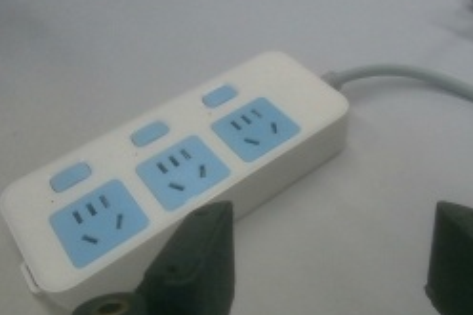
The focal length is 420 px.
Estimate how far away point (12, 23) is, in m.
0.320
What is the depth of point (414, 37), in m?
0.296
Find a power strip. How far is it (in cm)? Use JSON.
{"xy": [227, 142], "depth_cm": 20.2}
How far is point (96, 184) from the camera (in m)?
0.190
